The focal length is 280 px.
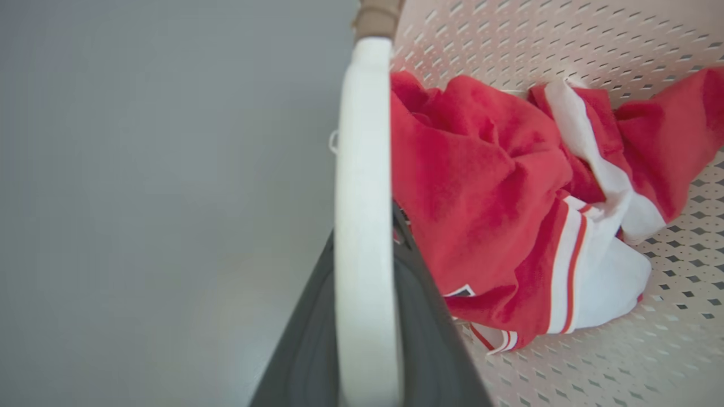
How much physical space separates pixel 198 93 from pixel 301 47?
9.5 cm

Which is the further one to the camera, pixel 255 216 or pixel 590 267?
pixel 255 216

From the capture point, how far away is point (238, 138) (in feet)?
0.754

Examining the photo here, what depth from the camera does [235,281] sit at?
0.228 metres

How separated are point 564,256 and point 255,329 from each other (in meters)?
0.230

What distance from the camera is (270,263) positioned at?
0.231 m

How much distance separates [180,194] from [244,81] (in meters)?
0.107

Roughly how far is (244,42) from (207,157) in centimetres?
10.2

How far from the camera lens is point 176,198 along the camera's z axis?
0.223m

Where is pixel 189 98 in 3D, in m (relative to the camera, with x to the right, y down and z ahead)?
(-0.142, -0.080, 0.225)

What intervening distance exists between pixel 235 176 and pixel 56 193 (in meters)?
0.144

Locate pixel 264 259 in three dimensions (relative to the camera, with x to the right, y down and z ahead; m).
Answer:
(-0.081, 0.054, 0.231)

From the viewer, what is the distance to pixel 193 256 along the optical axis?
22.4 centimetres

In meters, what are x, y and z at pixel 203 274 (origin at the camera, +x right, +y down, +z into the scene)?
(-0.130, 0.066, 0.225)

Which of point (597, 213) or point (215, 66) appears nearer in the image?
point (597, 213)

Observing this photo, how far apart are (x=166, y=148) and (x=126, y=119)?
0.039 m

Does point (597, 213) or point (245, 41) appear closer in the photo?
point (597, 213)

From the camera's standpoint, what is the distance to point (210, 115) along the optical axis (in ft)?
0.744

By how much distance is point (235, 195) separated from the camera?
22.9 centimetres

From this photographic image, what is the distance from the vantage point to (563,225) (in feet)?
0.492

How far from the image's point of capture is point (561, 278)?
153 mm
